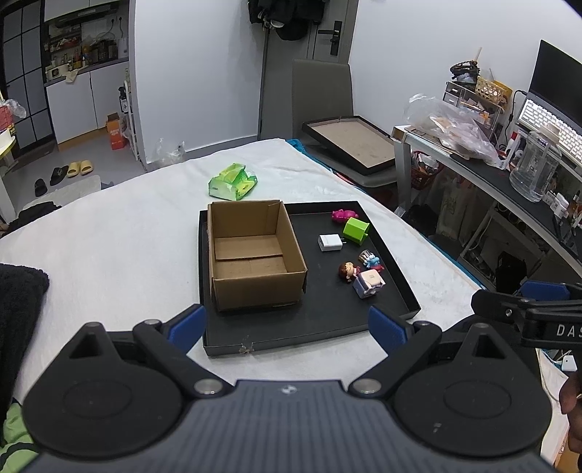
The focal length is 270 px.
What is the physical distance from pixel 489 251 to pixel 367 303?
2.437ft

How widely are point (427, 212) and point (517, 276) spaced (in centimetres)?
48.6

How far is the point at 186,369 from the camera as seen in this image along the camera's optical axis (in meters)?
0.064

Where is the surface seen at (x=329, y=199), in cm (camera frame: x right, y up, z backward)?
(11.6, 11.9, -74.2)

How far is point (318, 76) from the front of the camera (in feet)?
3.359

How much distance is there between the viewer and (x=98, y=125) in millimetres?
1987

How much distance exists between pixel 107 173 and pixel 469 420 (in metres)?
2.084

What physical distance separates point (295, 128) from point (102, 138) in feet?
6.735

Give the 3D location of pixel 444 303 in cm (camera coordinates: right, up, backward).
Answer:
(34.0, -13.4, -50.6)

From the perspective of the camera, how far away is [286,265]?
0.521 meters

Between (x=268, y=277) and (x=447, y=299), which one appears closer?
(x=268, y=277)

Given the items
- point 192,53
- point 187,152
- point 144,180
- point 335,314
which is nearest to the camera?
point 335,314

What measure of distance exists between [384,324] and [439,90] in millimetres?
1113

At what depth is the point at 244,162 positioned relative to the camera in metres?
0.860

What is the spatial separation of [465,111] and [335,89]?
0.645 meters

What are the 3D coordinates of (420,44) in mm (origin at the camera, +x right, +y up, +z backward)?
(544, 807, -784)

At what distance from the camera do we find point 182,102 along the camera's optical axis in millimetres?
1447

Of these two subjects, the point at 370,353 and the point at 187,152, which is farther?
the point at 187,152

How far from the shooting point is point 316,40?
118.1 cm

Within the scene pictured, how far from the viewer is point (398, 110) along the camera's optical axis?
103.8cm

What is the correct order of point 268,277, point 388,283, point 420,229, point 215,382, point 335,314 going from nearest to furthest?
point 215,382
point 268,277
point 335,314
point 388,283
point 420,229

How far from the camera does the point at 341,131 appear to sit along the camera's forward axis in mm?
1073

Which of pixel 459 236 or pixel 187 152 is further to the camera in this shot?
pixel 187 152
